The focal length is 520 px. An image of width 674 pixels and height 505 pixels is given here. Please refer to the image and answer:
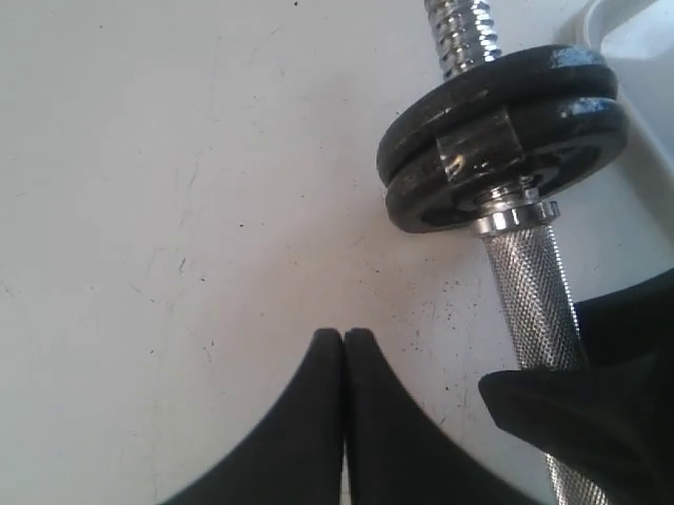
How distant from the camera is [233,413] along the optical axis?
210mm

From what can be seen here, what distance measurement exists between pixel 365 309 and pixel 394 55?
130 millimetres

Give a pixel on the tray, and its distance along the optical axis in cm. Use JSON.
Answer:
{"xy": [632, 21], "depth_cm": 28.2}

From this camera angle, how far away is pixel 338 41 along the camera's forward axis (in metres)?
0.259

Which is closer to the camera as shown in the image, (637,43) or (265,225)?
(265,225)

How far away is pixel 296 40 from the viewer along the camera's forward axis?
254mm

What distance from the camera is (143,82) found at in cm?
23.3

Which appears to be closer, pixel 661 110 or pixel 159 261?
pixel 159 261

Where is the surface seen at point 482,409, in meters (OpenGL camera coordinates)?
(0.064, -0.079, -0.227)

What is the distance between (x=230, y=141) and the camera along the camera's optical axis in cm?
23.5

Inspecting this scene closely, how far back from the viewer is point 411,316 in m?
0.231

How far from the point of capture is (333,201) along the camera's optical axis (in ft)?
0.785

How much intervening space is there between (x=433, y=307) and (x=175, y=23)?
177 mm

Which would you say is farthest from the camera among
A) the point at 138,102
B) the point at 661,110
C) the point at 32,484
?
the point at 661,110

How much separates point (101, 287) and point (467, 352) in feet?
0.514

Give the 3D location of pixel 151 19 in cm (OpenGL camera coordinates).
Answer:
(-8.4, 9.6, -24.0)

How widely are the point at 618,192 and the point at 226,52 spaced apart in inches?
7.94

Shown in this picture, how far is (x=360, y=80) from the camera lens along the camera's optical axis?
256 mm
